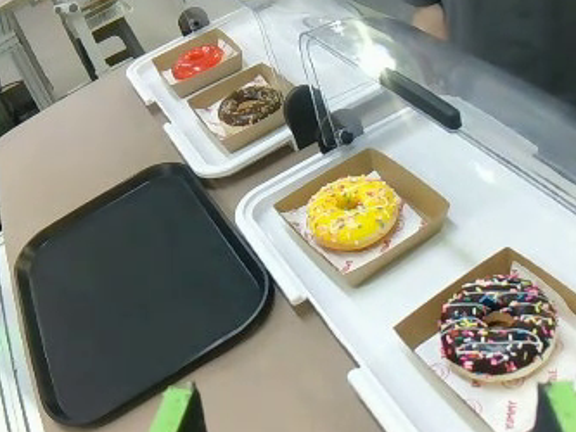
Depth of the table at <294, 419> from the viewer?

49.2 centimeters

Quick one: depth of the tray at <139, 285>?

66.8 centimeters

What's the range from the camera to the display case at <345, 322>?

53.6 centimeters

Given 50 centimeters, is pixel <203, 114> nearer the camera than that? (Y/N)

N

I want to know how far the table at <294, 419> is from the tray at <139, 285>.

25.8 centimeters

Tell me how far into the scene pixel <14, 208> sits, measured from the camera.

87.6 centimeters

